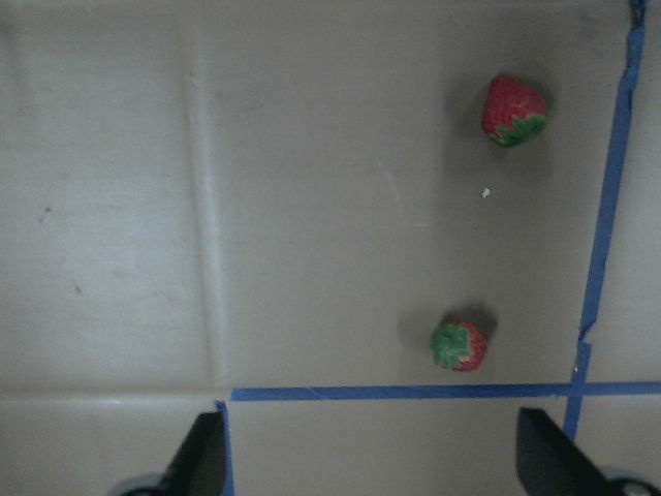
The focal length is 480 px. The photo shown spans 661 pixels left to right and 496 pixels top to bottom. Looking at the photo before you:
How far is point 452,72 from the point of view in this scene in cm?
25.9

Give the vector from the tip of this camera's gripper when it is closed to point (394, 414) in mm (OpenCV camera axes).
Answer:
(30, 55, 167)

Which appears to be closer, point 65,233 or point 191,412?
point 65,233

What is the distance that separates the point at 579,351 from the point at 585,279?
51mm

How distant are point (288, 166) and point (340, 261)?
65 millimetres

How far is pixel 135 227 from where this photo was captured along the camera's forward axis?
0.939 ft

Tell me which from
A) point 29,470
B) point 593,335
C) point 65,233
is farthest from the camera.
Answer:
point 29,470

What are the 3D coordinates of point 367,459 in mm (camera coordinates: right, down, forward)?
(25, 148, 339)

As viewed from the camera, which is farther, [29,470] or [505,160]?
[29,470]

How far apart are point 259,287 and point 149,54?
0.145m

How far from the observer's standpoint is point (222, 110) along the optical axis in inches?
10.44

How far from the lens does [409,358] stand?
31.4 centimetres

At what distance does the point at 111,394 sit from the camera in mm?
322

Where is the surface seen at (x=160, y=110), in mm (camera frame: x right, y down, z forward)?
(-95, -77, 265)

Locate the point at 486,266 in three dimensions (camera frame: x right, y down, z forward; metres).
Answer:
(0.095, 0.010, 0.294)

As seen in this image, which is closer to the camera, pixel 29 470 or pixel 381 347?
pixel 381 347

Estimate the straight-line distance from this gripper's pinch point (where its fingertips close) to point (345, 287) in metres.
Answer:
0.142

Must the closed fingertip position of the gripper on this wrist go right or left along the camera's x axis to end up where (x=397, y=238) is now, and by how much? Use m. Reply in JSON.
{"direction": "right", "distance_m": 0.027}

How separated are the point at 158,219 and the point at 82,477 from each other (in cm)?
20.8

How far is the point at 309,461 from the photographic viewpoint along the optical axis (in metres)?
0.340

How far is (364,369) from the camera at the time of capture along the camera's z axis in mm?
316

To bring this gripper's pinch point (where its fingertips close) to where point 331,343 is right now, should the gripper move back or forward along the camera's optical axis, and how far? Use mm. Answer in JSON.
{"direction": "forward", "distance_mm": 150}

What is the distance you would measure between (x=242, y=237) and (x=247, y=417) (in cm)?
12.9

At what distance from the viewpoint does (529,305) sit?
0.302m

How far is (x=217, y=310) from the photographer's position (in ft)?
0.995

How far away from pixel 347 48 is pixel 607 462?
0.332m

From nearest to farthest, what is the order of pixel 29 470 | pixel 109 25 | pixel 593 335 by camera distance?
pixel 109 25 < pixel 593 335 < pixel 29 470
